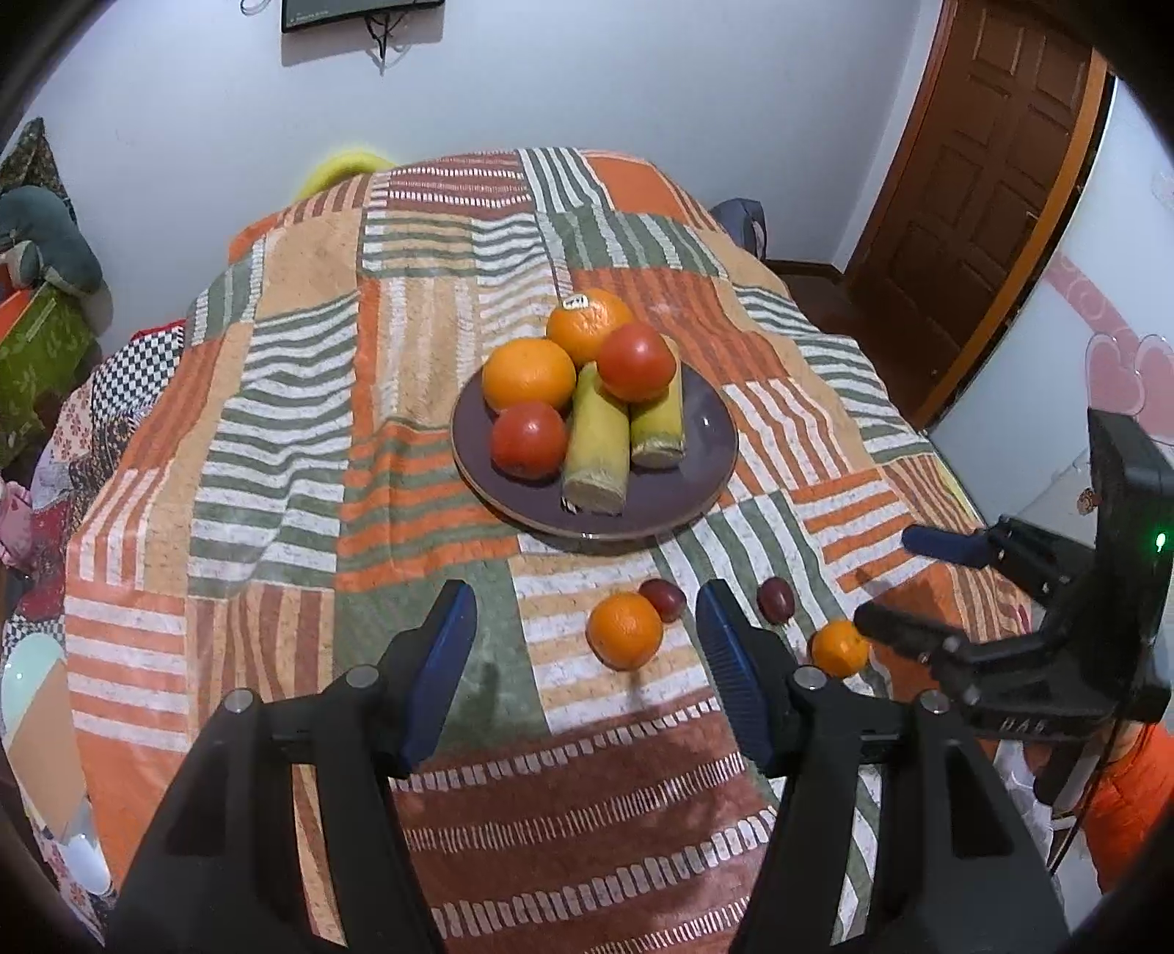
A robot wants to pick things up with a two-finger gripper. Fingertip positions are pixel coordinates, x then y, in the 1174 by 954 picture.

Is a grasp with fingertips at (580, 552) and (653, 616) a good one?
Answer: No

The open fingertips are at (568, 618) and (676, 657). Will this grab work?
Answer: Yes

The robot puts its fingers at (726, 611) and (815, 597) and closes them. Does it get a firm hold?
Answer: Yes

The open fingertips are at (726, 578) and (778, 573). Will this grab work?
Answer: No

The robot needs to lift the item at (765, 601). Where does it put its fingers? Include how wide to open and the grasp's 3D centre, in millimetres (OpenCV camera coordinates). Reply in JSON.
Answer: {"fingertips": [[744, 606], [801, 598]], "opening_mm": 38, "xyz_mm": [106, 74, 237]}

